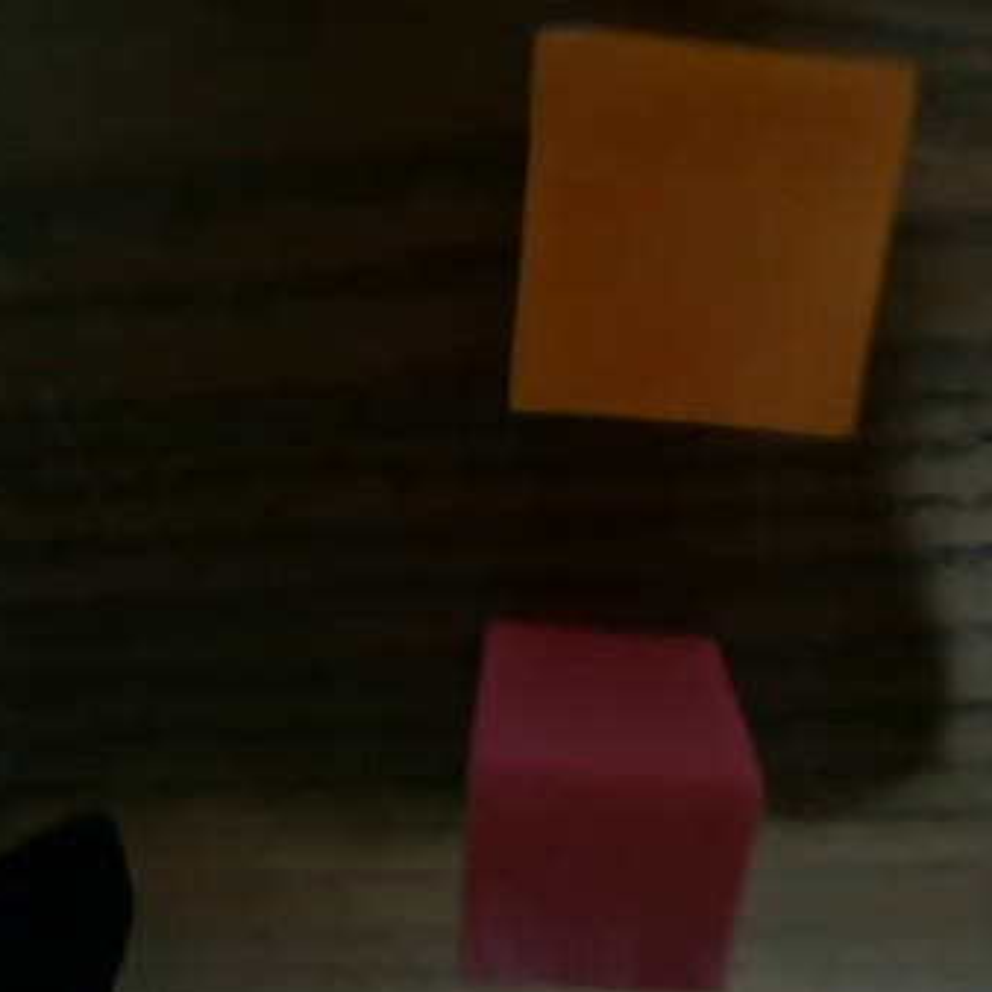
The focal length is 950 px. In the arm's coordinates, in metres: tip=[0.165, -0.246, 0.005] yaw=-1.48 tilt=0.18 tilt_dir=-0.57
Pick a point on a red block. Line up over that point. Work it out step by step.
Red block: pixel (614, 776)
Going straight down, the gripper lands at: (574, 882)
Offset right in the image ≈ 0.003 m
Offset up in the image ≈ 0.020 m
Image right, in the arm's axes = (cos(yaw), sin(yaw)) = (cos(-1.48), sin(-1.48)) = (0.091, -0.996)
Image up, in the arm's axes = (-sin(yaw), cos(yaw)) = (0.996, 0.091)
Move = offset right * image right + offset up * image up = 0.003 * (0.091, -0.996) + 0.020 * (0.996, 0.091) = (0.020, -0.001) m
Target = tip + move = (0.165, -0.246) + (0.020, -0.001) = (0.185, -0.247) m
Distance to move = sqrt(0.020^2 + (-0.001)^2) = 0.02002 m
Lined up already (within 0.02 m)? 0.02002 >= 0.02, so no
